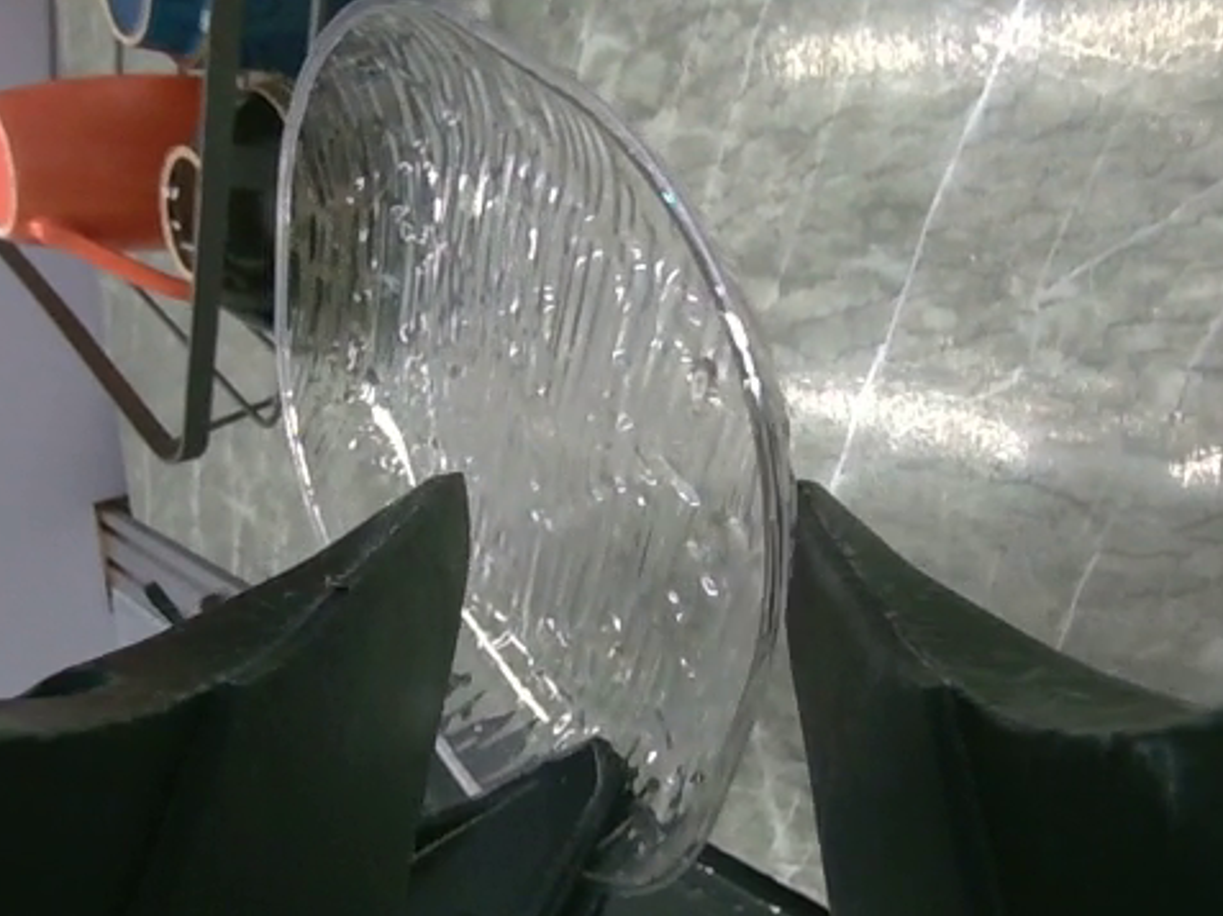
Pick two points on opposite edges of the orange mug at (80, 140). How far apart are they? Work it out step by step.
Actual span ≈ 7.7 cm
Opposite edges: (74, 254), (84, 77)
Span in pixels = sqrt((84 - 74)^2 + (254 - 77)^2) = 177 px
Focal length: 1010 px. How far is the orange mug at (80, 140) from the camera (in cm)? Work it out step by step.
Distance from the camera = focal length * actual span / span in pixels = 1010 * 7.7 / 177 = 43.9 cm
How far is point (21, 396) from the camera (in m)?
0.74
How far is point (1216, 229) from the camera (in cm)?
22.4
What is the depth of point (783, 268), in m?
0.31
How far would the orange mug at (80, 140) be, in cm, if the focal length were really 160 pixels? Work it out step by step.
Distance from the camera = focal length * actual span / span in pixels = 160 * 7.7 / 177 = 7.0 cm
